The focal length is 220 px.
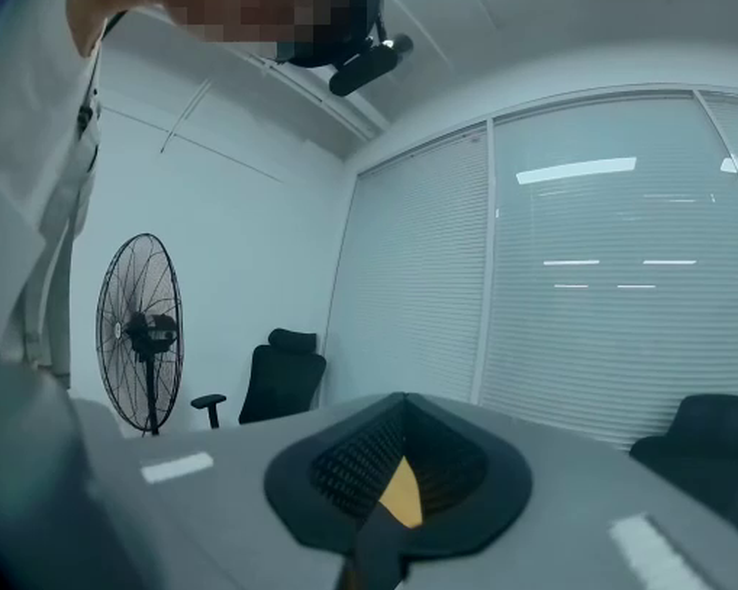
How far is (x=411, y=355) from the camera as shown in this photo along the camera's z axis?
40.31 inches

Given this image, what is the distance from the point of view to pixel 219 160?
1290mm

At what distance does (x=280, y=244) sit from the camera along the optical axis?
160.6 centimetres

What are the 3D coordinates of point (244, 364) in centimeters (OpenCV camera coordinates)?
(-90.3, 49.3, 148.1)

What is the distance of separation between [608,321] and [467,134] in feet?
3.787

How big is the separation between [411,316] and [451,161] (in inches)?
34.55

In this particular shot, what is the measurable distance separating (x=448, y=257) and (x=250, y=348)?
1452 millimetres

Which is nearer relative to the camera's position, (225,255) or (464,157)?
(464,157)

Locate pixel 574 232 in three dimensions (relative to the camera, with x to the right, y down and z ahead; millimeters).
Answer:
(732, -228, 565)

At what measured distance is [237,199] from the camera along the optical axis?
1399mm

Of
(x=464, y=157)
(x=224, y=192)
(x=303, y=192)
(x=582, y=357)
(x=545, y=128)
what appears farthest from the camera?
(x=303, y=192)

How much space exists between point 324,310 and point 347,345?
0.375m

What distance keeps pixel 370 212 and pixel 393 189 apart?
22.9 centimetres

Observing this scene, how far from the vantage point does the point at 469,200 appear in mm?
921

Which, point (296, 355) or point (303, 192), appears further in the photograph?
point (303, 192)

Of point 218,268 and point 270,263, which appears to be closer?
point 218,268

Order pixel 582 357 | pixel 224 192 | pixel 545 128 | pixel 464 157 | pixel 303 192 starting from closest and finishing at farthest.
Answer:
pixel 582 357 < pixel 545 128 < pixel 464 157 < pixel 224 192 < pixel 303 192

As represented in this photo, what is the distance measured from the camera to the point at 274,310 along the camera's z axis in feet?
5.263

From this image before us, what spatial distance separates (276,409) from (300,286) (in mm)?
901

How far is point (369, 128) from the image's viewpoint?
157.2 centimetres

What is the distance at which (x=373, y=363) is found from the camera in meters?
1.201

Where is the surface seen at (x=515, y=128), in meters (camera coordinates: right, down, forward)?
(0.690, -0.835, 0.768)

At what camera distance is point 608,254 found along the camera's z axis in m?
0.471
